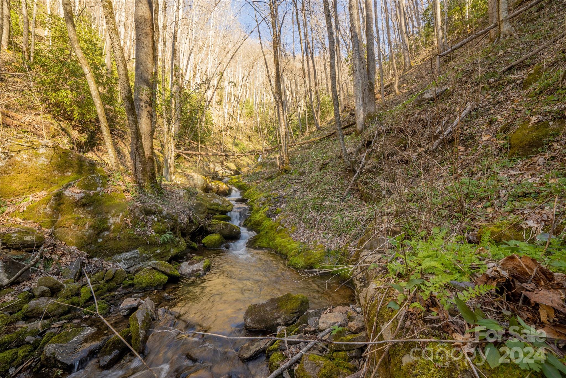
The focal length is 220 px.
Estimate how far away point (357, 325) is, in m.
2.91
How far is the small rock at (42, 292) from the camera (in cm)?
448.4
